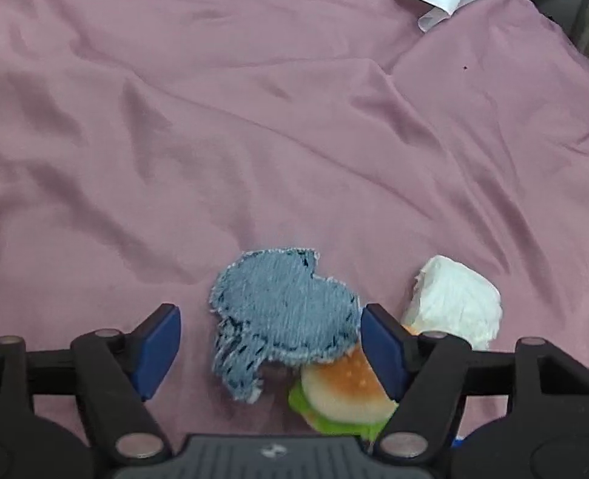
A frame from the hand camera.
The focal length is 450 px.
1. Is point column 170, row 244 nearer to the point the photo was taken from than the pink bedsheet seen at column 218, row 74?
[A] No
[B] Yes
[B]
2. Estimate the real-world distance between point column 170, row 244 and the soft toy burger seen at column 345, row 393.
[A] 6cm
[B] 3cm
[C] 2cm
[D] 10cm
[D]
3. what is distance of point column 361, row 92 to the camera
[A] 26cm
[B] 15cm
[A]
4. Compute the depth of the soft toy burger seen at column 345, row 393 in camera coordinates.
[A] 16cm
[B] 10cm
[A]
